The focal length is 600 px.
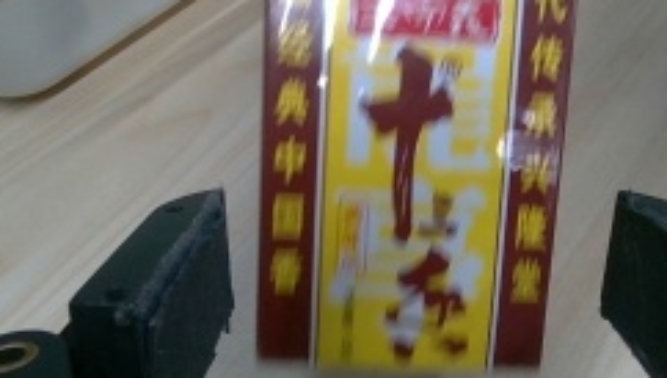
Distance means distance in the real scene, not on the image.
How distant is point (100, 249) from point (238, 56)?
0.298 feet

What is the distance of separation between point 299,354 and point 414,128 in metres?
0.050

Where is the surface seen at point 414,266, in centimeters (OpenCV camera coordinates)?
(1.6, 1.5, 11.6)

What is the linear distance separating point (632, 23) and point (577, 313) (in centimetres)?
13.7

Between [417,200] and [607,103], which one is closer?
[417,200]

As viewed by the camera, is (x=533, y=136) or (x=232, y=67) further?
(x=232, y=67)

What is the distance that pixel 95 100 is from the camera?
22.3 cm

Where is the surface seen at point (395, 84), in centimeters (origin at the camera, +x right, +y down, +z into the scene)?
(1.2, -2.0, 11.4)

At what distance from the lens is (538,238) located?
114 millimetres

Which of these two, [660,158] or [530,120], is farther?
[660,158]

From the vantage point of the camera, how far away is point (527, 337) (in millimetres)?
115

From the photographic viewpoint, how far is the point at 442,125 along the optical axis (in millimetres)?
114

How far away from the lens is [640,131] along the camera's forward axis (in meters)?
0.210

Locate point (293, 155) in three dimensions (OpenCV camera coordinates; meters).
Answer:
(-0.007, -0.006, 0.116)

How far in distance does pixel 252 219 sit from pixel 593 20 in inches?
6.44

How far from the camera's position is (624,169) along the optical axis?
0.201 meters

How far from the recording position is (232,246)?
18.9 centimetres

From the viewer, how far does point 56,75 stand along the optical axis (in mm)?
217

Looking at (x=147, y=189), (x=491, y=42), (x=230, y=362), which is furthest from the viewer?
(x=147, y=189)

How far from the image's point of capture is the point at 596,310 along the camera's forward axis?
0.569ft

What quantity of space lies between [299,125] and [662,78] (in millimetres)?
176

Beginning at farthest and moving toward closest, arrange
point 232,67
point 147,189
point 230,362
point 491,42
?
point 232,67 > point 147,189 > point 230,362 > point 491,42

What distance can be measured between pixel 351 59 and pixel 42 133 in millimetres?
145
